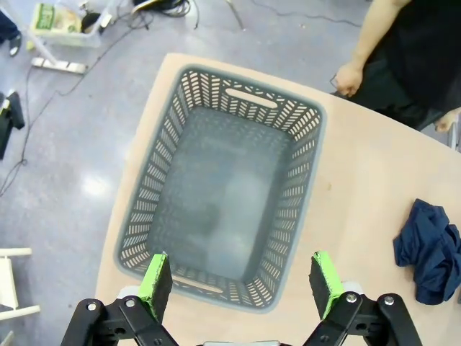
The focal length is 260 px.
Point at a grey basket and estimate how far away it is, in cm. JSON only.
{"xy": [221, 194], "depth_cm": 45.1}
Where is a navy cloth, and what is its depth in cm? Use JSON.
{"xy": [428, 243], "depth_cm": 39.4}
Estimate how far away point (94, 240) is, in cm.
124.3
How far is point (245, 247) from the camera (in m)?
0.442
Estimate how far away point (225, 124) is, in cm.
46.6
